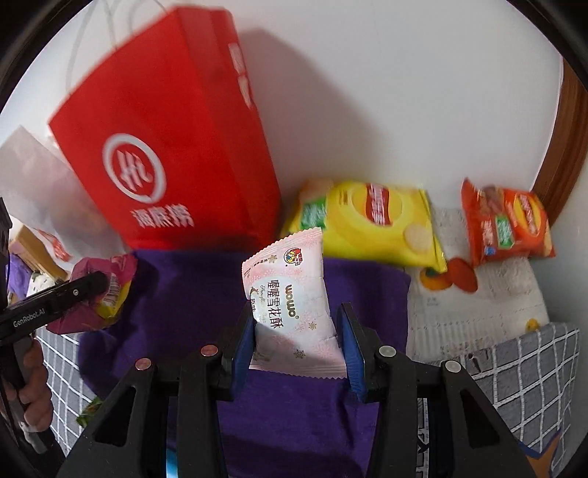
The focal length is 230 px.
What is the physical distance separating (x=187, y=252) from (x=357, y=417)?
0.797 ft

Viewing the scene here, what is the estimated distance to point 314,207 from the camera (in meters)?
0.242

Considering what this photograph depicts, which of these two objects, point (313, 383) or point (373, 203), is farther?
point (373, 203)

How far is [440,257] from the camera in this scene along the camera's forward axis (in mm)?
215

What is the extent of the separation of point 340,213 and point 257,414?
0.212 meters

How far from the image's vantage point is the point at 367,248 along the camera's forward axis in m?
0.220

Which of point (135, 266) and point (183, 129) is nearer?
point (183, 129)

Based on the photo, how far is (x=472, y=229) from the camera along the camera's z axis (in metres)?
0.227

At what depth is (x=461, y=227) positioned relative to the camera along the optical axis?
0.859ft

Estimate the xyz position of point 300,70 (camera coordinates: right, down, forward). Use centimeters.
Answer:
(0.2, -18.6, 18.1)

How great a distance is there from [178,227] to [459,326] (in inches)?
12.44

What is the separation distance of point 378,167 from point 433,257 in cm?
13.2

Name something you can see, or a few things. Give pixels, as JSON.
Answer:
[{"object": "crumpled magenta-and-yellow wrapper", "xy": [92, 313]}]

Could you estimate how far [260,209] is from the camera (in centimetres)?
22.8

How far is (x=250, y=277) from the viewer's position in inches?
4.37

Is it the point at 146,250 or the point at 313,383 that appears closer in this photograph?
the point at 313,383

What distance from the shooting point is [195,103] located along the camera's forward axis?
0.380ft

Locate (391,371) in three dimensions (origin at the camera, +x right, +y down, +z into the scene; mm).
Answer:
(31, 40, 63)
